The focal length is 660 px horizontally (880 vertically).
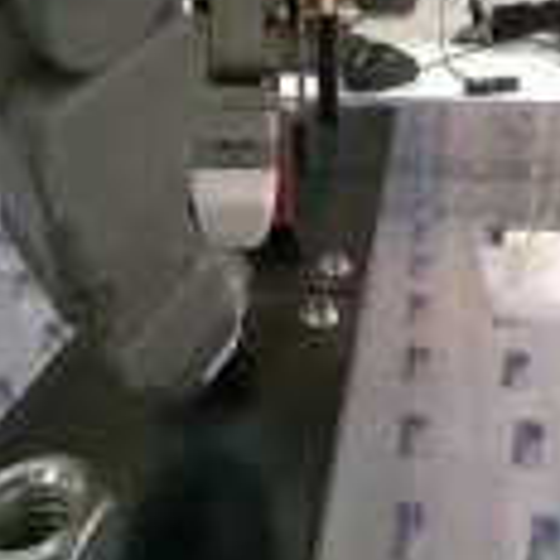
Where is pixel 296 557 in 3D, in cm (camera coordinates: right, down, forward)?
(0.3, 3.3, 10.8)

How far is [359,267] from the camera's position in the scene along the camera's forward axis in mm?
189

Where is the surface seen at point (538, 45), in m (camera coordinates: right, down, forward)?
(0.374, -0.256, 0.915)

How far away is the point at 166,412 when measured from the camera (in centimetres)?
13.9

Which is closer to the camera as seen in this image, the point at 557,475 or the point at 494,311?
the point at 557,475

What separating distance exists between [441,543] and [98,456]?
65mm

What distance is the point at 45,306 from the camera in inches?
7.76

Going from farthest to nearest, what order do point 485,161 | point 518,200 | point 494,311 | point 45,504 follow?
point 485,161, point 518,200, point 494,311, point 45,504

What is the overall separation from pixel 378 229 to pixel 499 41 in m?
0.810

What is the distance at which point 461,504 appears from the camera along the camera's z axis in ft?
0.403

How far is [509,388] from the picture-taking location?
5.91 inches

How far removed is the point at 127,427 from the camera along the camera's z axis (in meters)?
0.136

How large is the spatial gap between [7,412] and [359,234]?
0.109 meters

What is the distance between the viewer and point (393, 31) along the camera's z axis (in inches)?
41.49

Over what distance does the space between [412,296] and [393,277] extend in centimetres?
1.4

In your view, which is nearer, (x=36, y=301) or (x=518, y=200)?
(x=36, y=301)

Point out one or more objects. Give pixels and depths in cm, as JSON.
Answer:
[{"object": "threaded bore", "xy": [31, 523], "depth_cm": 9.7}, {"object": "long flat black plate", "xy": [282, 465], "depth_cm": 12.5}]

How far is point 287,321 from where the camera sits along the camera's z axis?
0.167 meters
